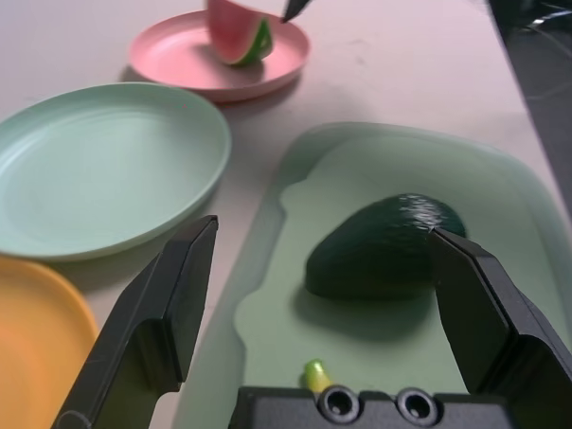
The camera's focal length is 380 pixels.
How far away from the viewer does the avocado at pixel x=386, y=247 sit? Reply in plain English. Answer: Estimated at 19.7 cm.
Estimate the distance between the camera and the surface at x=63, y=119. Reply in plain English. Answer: Depth: 33.2 cm.
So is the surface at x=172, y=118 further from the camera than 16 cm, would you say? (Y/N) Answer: Y
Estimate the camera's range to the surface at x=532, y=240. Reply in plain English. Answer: The depth is 26.4 cm.
